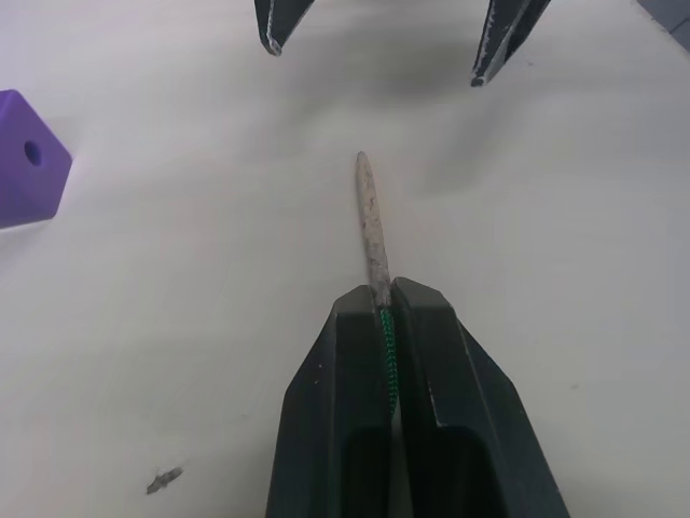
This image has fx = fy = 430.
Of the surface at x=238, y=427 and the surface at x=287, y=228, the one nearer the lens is the surface at x=238, y=427.
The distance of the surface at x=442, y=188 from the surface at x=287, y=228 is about 4 centimetres.
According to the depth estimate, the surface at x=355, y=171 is 12 centimetres from the camera.
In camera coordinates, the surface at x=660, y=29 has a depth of 14 centimetres.
